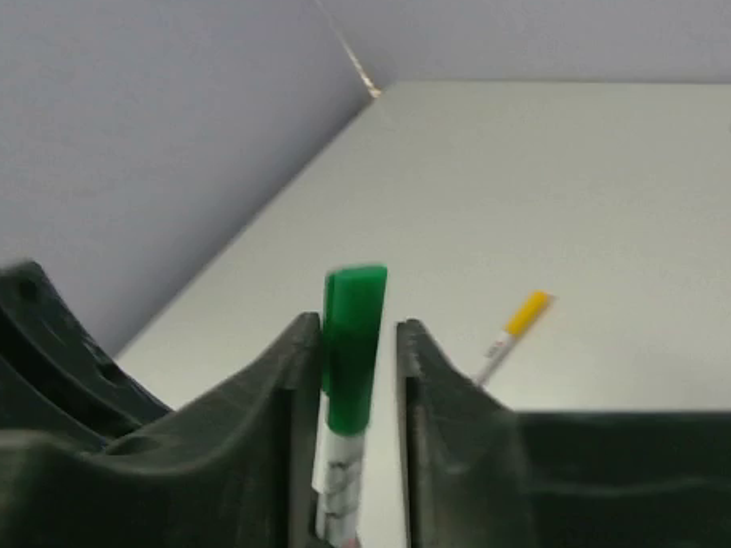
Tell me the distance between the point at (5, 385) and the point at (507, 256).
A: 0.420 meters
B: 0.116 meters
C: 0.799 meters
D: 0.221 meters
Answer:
A
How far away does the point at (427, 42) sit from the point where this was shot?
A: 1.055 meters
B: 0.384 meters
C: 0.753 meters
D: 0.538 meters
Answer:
C
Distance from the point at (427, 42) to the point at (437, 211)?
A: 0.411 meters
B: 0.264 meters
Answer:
B
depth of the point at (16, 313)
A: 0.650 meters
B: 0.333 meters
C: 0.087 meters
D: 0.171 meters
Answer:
D
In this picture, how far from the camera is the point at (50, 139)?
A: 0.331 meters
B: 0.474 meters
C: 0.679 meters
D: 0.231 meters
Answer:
C
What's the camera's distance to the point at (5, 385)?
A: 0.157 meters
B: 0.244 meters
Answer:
A
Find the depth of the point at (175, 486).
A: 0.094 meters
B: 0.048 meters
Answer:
B
